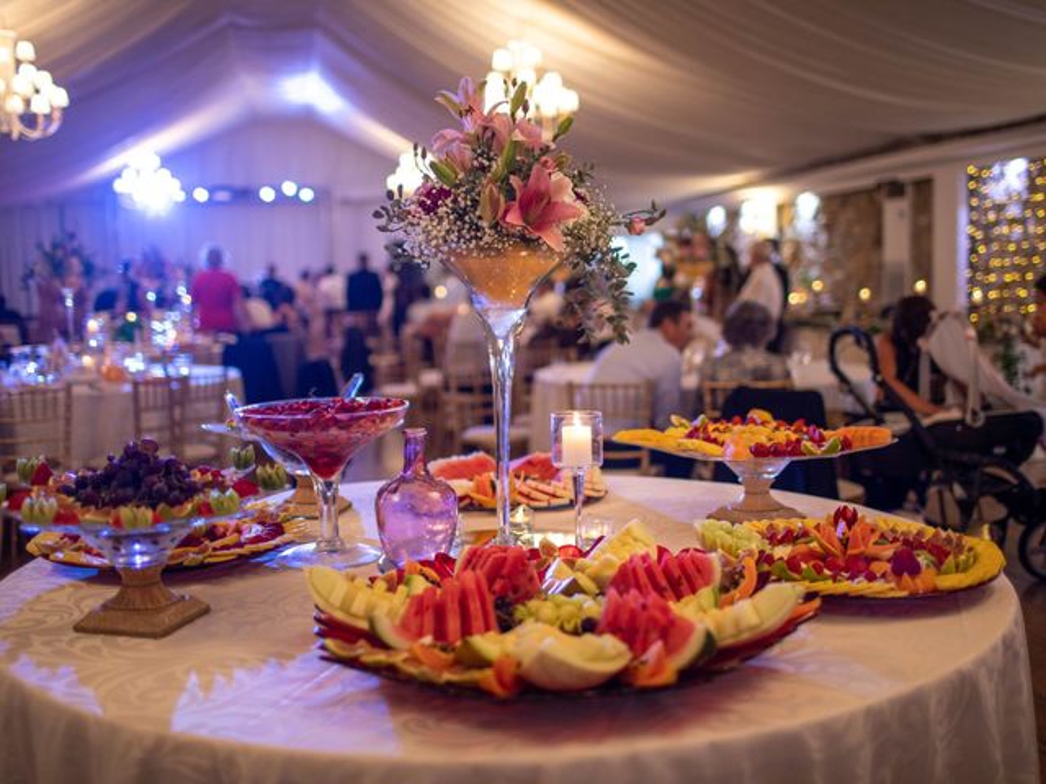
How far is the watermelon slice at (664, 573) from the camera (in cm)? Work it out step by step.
Edges: (614, 573), (719, 578)
True size ≈ 13.3 cm
Apparent size = √((719 − 614)² + (578 − 573)²) = 105 px
Focal length ≈ 1080 px
Depth = focal length × true size / apparent size = 1080 × 13.3 / 105 = 136.8 cm
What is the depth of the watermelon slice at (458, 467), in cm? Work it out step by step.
Edges: (431, 473), (495, 461)
True size ≈ 15.2 cm
Apparent size = √((495 − 431)² + (473 − 461)²) = 65 px
Depth = focal length × true size / apparent size = 1080 × 15.2 / 65 = 252.6 cm
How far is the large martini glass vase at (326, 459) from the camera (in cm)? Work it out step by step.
Edges: (338, 396), (338, 569)
True size ≈ 29.2 cm
Apparent size = 569 − 396 = 173 px
Depth = focal length × true size / apparent size = 1080 × 29.2 / 173 = 182.3 cm
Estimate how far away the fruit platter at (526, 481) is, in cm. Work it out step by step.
Edges: (433, 474), (602, 474)
True size ≈ 36.9 cm
Apparent size = 602 − 433 = 169 px
Depth = focal length × true size / apparent size = 1080 × 36.9 / 169 = 235.8 cm
